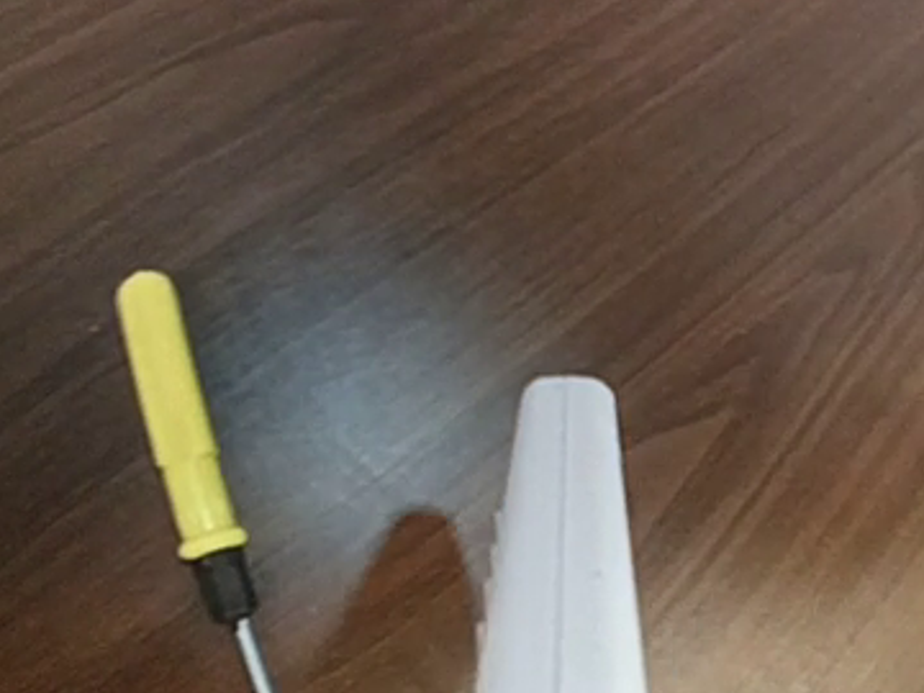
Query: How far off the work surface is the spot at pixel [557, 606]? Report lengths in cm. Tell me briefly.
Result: It's 16.4 cm up.
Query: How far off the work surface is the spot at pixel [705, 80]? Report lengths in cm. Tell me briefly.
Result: Its height is 0.0 cm.
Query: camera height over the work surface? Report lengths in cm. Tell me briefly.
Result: It's 25.1 cm up.
